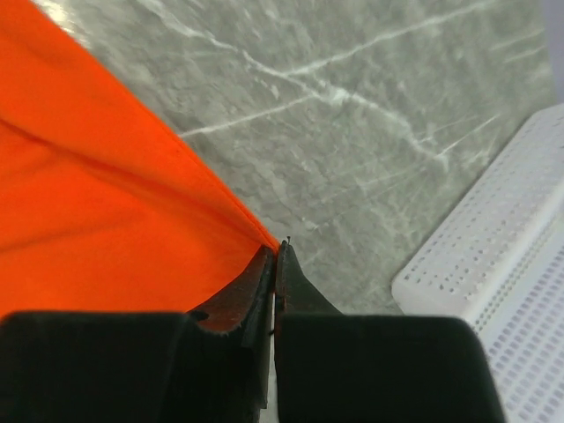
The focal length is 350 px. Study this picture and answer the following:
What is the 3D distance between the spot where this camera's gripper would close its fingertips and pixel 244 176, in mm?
107

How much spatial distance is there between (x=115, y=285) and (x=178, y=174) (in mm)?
73

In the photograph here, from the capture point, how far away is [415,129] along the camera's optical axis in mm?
315

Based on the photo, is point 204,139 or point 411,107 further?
point 411,107

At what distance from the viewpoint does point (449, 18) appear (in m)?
0.31

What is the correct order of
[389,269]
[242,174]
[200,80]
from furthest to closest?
[389,269]
[242,174]
[200,80]

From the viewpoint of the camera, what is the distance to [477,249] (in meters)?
0.28

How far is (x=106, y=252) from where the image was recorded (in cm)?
18.2

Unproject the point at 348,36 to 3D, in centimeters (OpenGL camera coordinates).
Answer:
(4.5, 13.2, -26.3)

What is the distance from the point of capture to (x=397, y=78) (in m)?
0.29

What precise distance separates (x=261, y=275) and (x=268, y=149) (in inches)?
6.15

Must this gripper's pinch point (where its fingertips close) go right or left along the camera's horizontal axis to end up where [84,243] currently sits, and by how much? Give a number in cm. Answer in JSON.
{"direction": "left", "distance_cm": 10.0}

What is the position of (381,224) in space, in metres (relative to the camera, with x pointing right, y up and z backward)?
(0.084, -0.013, -0.317)

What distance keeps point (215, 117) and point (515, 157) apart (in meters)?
0.30

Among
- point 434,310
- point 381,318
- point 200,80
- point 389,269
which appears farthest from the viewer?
point 389,269

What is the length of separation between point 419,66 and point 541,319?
0.35 metres

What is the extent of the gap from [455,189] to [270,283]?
12.26 inches

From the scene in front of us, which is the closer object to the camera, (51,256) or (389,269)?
(51,256)

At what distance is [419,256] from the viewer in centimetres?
33.2

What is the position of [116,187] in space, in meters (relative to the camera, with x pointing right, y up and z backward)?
(-0.089, 0.012, -0.178)

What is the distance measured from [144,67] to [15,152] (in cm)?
8.3

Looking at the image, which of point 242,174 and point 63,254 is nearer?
point 63,254

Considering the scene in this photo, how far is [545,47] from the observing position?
1.254 ft

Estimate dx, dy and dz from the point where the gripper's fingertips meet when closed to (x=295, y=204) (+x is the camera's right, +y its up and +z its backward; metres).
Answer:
(0.010, 0.023, -0.120)

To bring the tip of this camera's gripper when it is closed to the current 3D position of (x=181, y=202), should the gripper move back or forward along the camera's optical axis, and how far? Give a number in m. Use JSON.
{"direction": "forward", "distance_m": 0.036}

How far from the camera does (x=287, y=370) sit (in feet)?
0.10

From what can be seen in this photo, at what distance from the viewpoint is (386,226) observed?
320 mm
